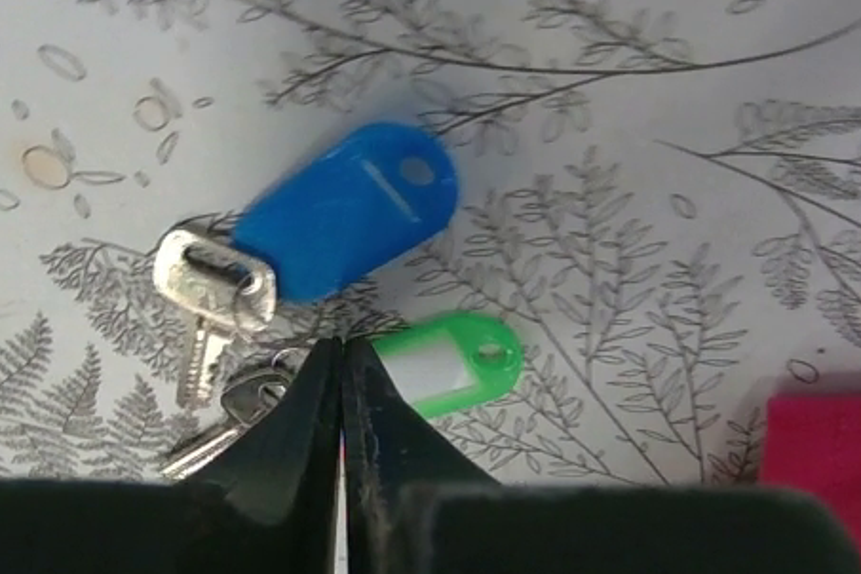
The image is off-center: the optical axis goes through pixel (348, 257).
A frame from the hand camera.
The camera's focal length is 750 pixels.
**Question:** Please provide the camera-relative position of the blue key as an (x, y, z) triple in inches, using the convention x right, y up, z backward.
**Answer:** (0.2, 0.4, -4.8)

